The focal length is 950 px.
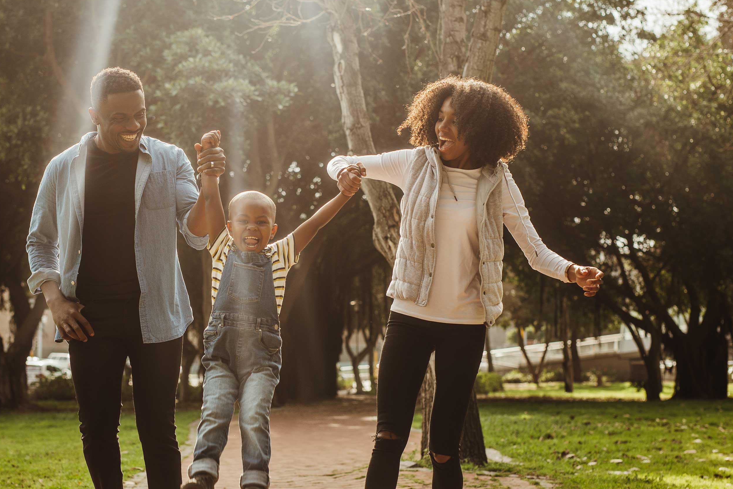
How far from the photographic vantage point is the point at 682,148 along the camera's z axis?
74.8 ft

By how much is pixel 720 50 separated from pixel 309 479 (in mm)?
11333

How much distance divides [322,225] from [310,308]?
22154 millimetres

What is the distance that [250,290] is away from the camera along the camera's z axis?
4.19 metres

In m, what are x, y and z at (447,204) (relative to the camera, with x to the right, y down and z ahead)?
(0.35, -0.17, 4.22)

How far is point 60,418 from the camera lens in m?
20.5

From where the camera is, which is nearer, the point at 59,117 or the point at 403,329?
the point at 403,329

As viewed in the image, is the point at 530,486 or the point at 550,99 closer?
the point at 530,486

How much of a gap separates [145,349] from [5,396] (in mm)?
22467

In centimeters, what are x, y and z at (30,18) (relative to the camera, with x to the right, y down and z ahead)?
(-619, -417, 1723)

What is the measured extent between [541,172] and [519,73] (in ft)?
8.14

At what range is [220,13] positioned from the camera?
58.6 ft

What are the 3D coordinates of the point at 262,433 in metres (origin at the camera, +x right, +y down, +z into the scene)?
(-0.44, 0.80, 3.98)

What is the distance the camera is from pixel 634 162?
22.6 metres

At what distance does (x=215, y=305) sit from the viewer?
423 cm

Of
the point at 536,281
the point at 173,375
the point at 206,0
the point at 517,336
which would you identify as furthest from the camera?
the point at 517,336

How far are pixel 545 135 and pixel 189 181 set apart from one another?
54.4 feet

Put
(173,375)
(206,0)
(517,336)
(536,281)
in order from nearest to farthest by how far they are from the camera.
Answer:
(173,375), (206,0), (536,281), (517,336)

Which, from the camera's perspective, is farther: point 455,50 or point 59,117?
point 59,117

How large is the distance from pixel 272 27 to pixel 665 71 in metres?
9.11

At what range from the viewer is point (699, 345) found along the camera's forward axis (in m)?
27.3

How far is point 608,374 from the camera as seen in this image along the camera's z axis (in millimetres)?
47958

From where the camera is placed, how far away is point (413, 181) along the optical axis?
4.31 metres
